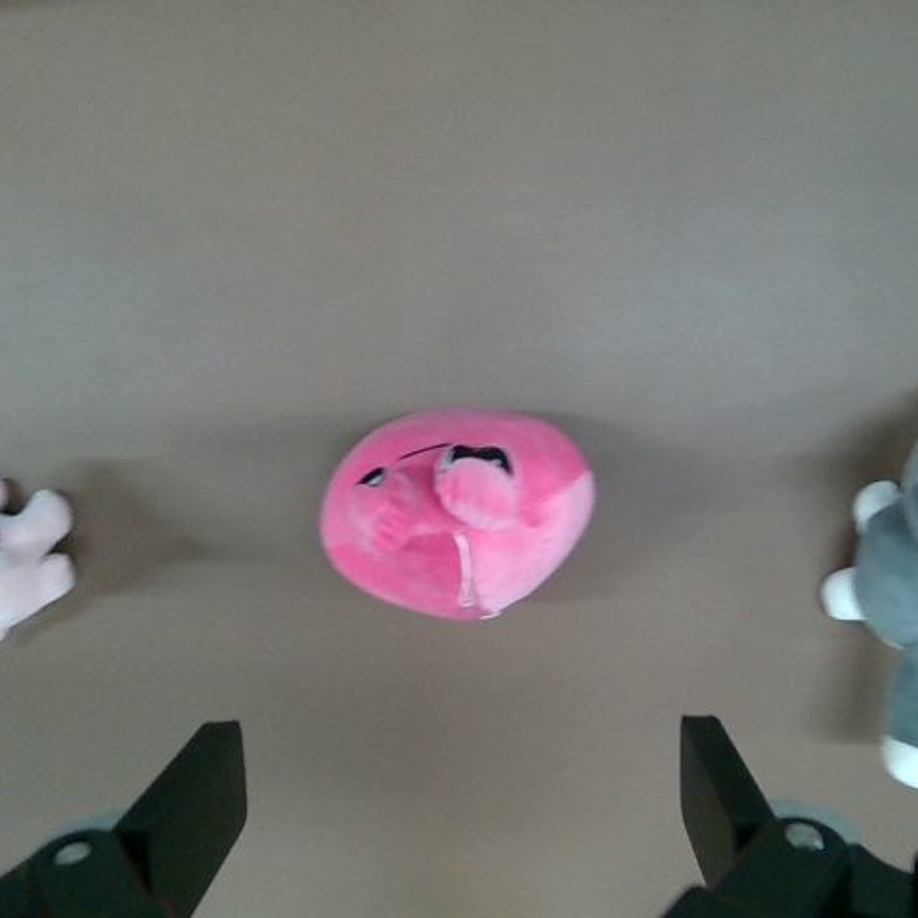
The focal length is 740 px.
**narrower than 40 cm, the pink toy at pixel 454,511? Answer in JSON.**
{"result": true}

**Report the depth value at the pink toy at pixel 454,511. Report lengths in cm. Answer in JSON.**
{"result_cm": 43.1}

